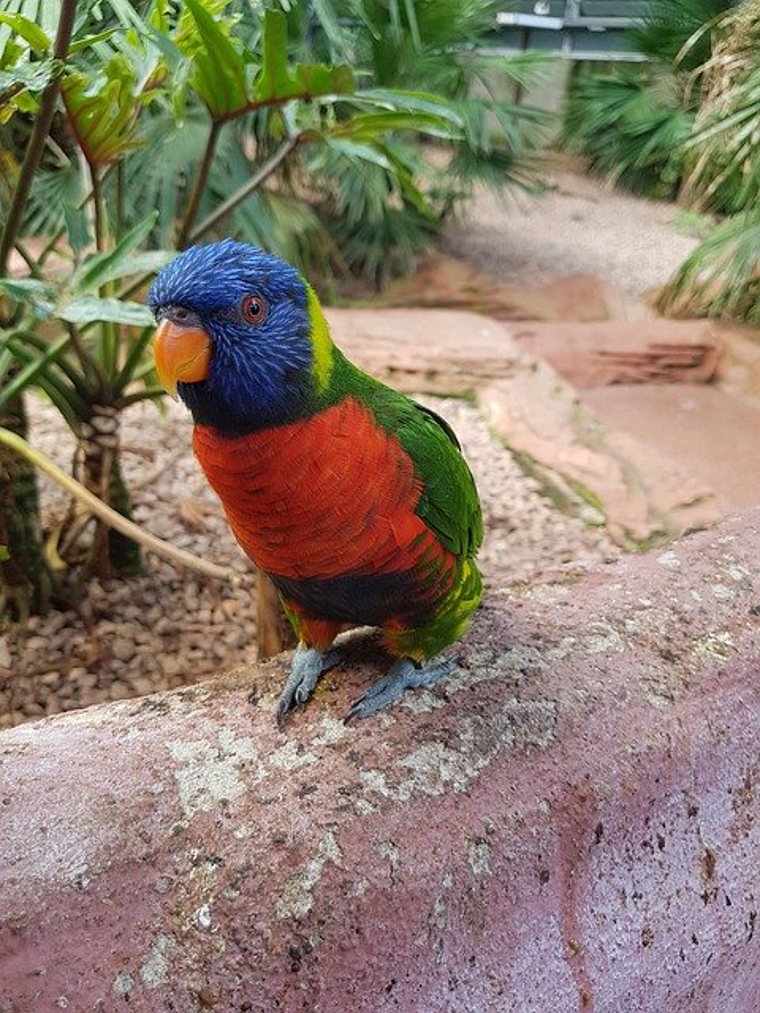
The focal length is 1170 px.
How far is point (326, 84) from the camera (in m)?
0.487
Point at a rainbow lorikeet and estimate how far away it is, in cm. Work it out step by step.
Pixel: (320, 469)
Opposite edges: (192, 250), (439, 673)
Span in pixels = √((439 − 192)² + (673 − 250)²) = 490 px
True span ≈ 16.5 cm
Depth = focal length × true span ÷ span in pixels = 1170 × 16.5 ÷ 490 = 39.4 cm
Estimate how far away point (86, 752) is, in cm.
41.2
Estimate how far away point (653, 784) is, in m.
0.429
